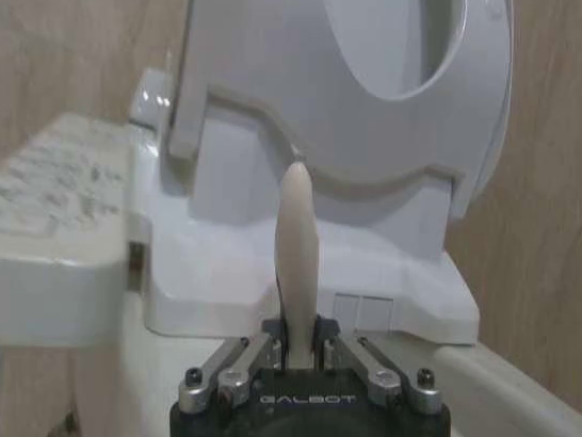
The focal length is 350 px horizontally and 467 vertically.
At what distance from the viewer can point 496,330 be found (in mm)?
677

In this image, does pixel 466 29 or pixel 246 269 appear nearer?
pixel 246 269

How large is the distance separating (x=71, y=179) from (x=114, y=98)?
14.71 inches

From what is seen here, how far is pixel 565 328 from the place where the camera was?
0.580 metres

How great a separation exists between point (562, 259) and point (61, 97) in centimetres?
82.5

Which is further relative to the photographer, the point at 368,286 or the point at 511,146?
the point at 511,146

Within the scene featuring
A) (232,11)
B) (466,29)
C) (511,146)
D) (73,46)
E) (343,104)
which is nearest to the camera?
(232,11)

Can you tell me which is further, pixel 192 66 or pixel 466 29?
pixel 466 29

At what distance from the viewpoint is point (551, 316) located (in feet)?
1.964

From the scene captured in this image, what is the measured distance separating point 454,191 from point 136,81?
1.557 feet

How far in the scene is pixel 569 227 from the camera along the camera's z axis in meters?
0.593

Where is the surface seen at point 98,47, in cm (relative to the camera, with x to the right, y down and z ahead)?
(-28.4, -18.9, 50.1)

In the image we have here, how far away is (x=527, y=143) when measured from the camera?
2.206 ft

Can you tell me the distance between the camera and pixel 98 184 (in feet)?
0.668

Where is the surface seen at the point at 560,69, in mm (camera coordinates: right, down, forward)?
(495, -206, 638)

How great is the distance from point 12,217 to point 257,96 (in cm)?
20.4

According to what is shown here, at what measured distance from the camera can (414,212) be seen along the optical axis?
15.58 inches

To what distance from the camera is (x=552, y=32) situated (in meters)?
0.657

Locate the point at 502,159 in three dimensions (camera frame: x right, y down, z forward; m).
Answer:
(0.433, -0.091, 0.709)

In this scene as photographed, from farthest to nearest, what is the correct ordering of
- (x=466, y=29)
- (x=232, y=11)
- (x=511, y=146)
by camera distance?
(x=511, y=146)
(x=466, y=29)
(x=232, y=11)

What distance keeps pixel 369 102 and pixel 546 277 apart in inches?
19.71

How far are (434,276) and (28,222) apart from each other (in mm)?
380

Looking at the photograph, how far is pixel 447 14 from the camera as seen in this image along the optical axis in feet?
1.386
